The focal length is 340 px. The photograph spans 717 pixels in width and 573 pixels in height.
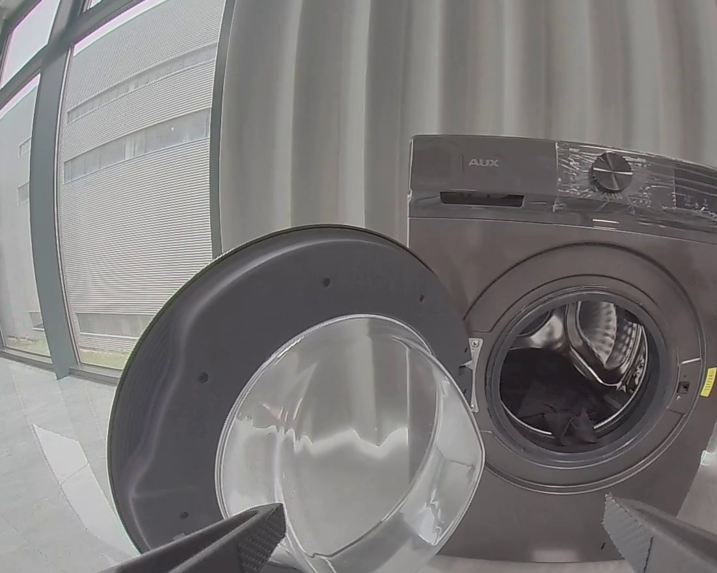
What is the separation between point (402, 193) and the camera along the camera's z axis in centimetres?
95.0

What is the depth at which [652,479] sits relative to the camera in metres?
0.409

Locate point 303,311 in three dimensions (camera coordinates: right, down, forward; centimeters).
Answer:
(-4.7, 2.1, 29.4)

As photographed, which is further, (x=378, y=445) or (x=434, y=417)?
(x=434, y=417)

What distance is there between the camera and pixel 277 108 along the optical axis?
968 millimetres

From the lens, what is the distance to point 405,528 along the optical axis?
0.275 metres

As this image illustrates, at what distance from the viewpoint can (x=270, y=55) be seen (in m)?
0.945

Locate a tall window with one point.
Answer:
(127, 139)

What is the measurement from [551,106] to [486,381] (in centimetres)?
79.4

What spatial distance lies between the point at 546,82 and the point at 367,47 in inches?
19.55

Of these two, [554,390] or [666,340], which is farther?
[554,390]

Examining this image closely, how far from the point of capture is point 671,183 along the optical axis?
0.356 m

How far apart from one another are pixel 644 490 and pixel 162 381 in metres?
0.767

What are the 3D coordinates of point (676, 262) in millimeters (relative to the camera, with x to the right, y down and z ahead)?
(464, -54, 367)

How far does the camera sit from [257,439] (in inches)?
10.06

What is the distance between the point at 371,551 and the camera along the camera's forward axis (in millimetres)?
248

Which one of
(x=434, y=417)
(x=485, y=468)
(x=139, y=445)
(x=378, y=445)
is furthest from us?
(x=485, y=468)

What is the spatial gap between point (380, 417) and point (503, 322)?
276 mm
